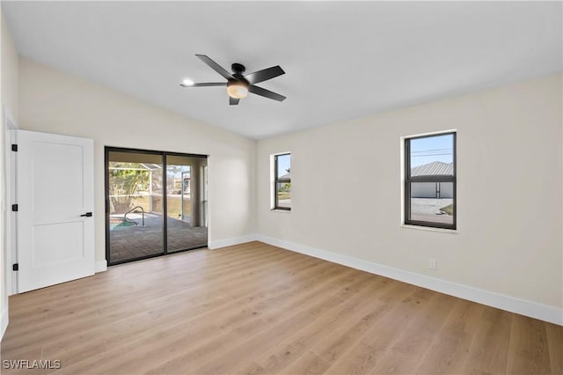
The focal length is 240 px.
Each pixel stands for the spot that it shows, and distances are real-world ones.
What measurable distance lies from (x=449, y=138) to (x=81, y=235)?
548cm

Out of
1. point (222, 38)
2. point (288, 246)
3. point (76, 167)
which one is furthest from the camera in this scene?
point (288, 246)

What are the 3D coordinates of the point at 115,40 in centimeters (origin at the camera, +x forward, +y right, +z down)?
(283, -192, -170)

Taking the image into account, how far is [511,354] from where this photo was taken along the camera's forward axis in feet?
6.71

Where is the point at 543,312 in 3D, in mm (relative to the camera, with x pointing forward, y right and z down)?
(2545, 2726, 1296)

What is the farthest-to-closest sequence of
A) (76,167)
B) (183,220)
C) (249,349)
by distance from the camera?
(183,220), (76,167), (249,349)

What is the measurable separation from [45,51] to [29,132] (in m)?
1.08

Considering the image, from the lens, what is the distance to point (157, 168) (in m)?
4.84

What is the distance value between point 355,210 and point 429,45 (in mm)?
2548

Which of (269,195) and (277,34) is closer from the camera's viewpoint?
(277,34)

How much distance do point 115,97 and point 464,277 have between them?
5844 mm

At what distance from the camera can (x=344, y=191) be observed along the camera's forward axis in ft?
14.1

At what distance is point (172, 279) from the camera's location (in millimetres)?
3623

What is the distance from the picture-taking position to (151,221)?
17.1 feet

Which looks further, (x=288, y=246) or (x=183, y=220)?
(x=183, y=220)

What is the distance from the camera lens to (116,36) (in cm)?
276

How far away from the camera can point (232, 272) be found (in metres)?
3.93

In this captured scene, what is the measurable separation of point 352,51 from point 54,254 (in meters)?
4.70

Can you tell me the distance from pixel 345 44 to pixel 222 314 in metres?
3.07

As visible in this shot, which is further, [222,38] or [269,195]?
[269,195]

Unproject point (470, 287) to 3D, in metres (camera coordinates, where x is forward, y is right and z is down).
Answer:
(2.99, 2.31, 1.22)

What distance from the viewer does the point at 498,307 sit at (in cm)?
279

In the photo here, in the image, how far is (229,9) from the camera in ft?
7.04
